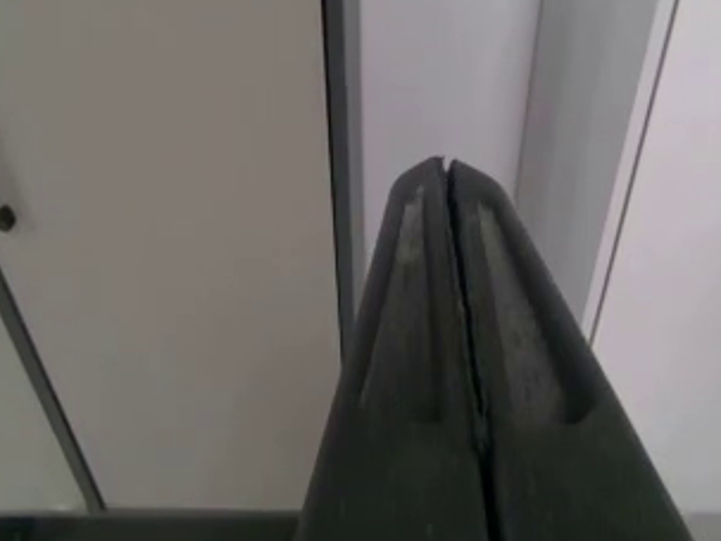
So which is further, point (498, 51) or point (684, 284)? Answer: point (498, 51)
Relative to the camera, is point (217, 427) farther off than point (193, 315)? Answer: yes
Relative to the camera, is point (41, 165) nearer than point (215, 337)? Answer: yes
What's the camera depth reading for point (607, 67)? Answer: about 0.465 m
dist point (684, 284) to point (217, 427)? Answer: about 0.371 m
